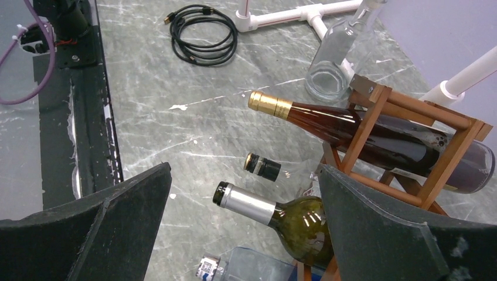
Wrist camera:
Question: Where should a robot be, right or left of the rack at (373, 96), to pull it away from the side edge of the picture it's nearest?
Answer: left

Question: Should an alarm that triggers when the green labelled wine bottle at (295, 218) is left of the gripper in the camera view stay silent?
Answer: yes

